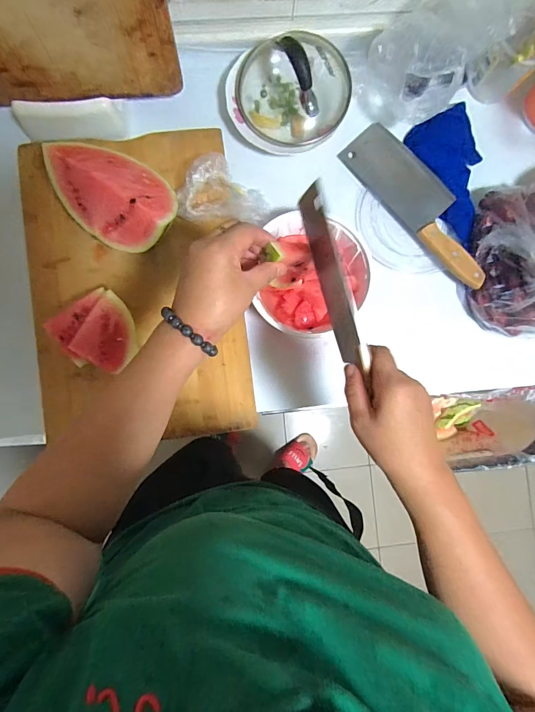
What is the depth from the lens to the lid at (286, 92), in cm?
51.3
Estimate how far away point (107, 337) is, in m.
0.486
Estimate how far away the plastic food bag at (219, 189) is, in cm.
51.5
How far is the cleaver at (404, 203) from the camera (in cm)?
54.8
